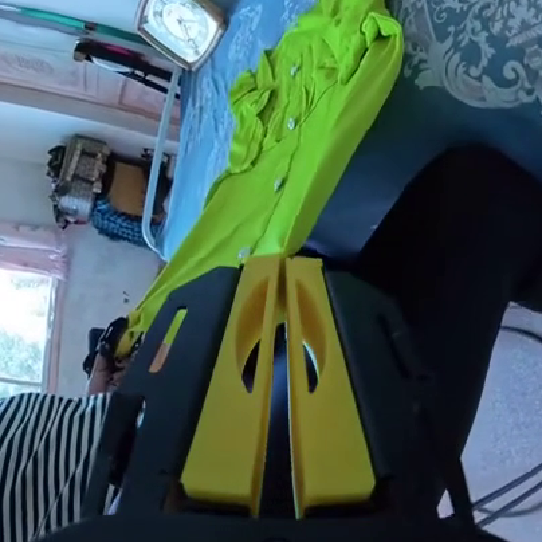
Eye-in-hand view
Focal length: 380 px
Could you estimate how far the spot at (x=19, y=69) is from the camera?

It's roughly 293 centimeters from the lens.

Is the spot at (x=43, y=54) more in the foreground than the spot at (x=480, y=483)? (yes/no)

No.

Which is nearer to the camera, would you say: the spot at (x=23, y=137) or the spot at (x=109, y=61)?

The spot at (x=109, y=61) sits closer.

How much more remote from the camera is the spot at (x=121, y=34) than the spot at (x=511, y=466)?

Just about 133 centimeters.

